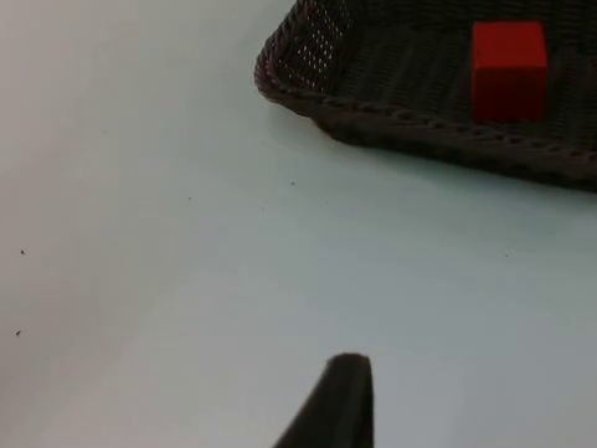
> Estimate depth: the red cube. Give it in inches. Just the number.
20.3
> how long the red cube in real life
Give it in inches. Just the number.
2.7
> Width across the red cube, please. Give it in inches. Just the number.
1.9
